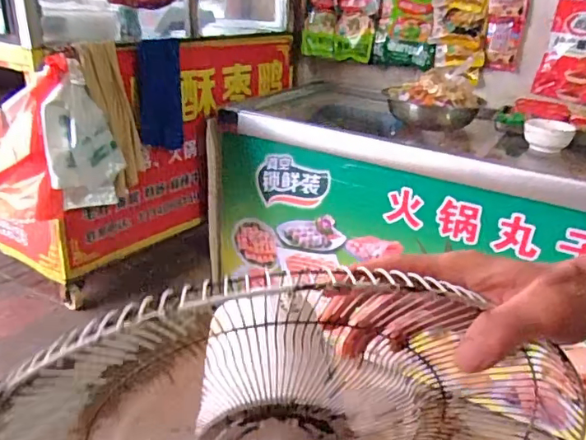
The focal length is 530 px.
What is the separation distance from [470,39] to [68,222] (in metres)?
1.447

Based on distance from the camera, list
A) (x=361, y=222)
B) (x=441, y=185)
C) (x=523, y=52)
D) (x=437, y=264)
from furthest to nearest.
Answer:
(x=523, y=52) > (x=361, y=222) > (x=441, y=185) > (x=437, y=264)

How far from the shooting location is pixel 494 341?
0.273m

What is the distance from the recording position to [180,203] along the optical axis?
1.796 m

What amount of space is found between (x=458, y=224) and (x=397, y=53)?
800 mm

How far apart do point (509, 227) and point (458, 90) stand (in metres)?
0.492

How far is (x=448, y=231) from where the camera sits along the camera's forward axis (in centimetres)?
147.8

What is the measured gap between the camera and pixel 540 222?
1.352 meters

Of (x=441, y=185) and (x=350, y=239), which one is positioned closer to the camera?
(x=441, y=185)

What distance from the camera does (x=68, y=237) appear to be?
5.007 feet

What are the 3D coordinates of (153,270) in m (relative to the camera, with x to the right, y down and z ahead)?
(-0.458, 0.166, 1.759)

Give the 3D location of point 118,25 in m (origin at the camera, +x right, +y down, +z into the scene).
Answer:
(-0.525, -0.585, 1.588)

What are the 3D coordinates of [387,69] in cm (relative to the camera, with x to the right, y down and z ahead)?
(37.0, -58.8, 204.3)

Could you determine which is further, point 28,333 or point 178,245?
point 178,245

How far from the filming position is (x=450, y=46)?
6.086 ft

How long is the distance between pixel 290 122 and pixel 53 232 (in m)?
0.750

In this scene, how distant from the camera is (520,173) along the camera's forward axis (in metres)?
1.353

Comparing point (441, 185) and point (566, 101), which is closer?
point (441, 185)

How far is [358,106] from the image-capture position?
1.986m

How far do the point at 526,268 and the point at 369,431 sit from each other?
0.637ft

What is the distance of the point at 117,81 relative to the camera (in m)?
1.498

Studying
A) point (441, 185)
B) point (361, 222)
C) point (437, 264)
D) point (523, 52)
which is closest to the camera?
point (437, 264)

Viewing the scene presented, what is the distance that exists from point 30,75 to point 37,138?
6.10 inches
